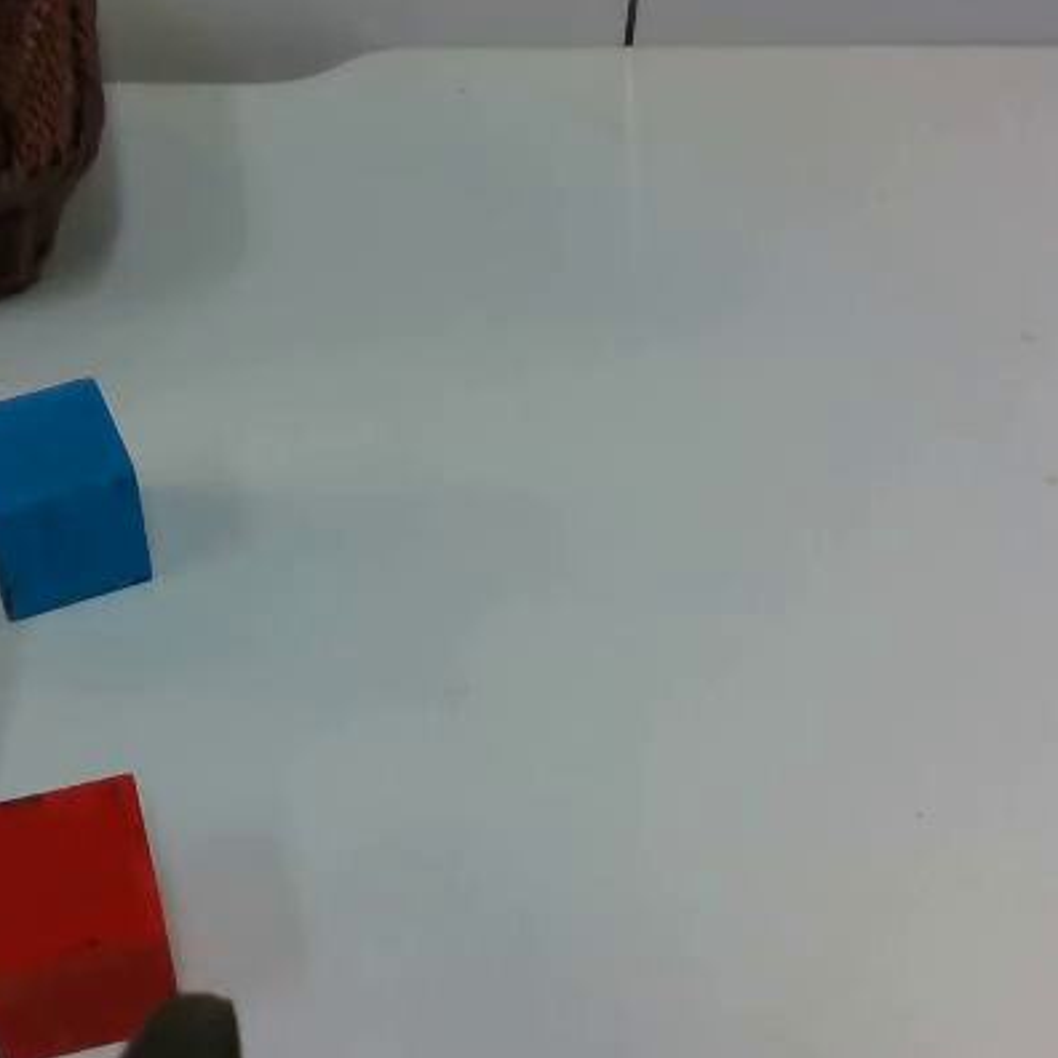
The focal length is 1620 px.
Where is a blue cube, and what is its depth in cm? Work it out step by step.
Position in the image: (52, 479)
Endpoints: (27, 396), (83, 596)
Apparent size = √((83 − 27)² + (596 − 396)²) = 208 px
Physical size ≈ 6.5 cm
Depth = focal length × physical size / apparent size = 1620 × 6.5 / 208 = 50.6 cm
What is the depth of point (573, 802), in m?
0.46
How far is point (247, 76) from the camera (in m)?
0.74
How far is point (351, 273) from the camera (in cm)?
62.6
